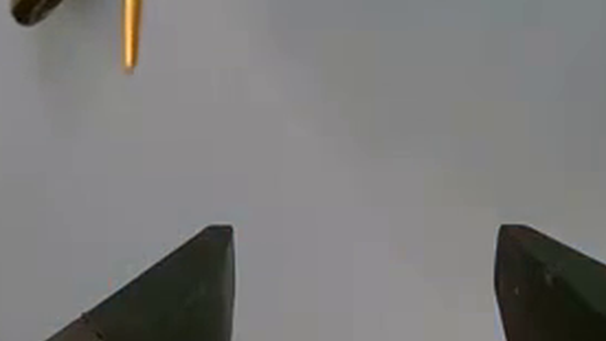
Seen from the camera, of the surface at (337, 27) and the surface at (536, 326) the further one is the surface at (337, 27).
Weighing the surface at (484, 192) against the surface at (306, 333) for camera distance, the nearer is the surface at (484, 192).
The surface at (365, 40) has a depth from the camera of 23.0 cm.
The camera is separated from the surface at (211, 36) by 26.1 cm.
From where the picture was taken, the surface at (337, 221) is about 24.9 cm away.
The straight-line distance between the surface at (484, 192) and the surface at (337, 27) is 7.1 cm.
